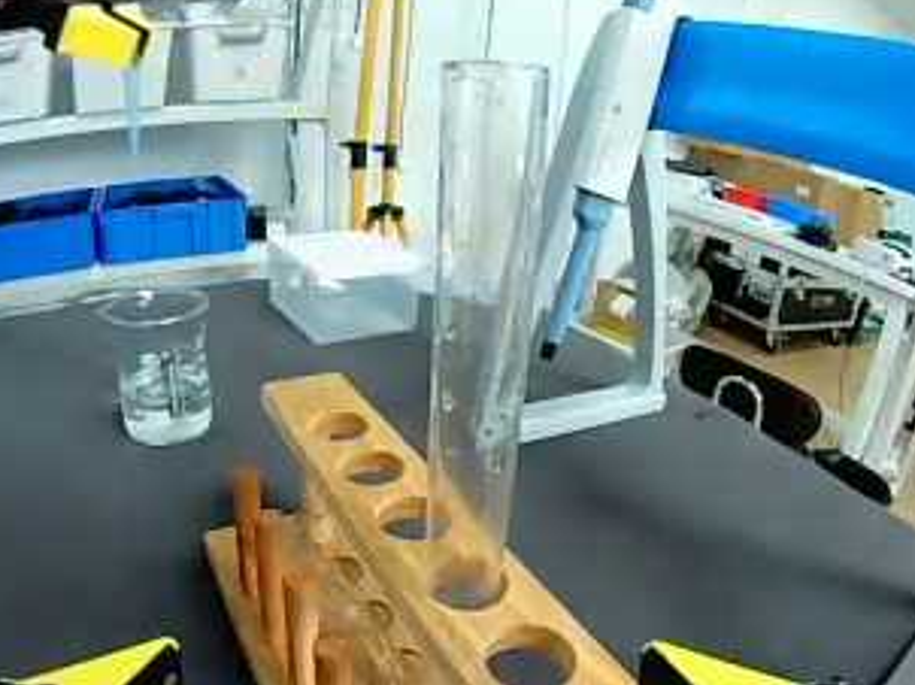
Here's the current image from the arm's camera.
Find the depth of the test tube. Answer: 4.8 in.
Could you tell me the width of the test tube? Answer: 0.8 in.
